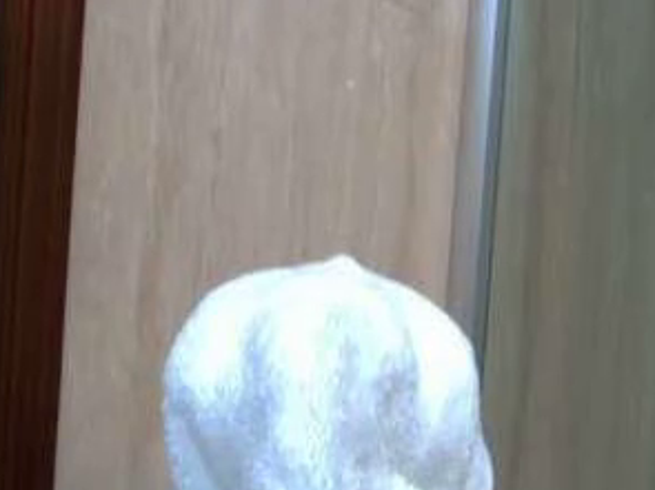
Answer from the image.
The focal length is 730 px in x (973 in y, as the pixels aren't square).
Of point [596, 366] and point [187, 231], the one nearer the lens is point [187, 231].
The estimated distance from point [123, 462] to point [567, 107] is 22.7 inches.
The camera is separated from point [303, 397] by 8.5 inches.
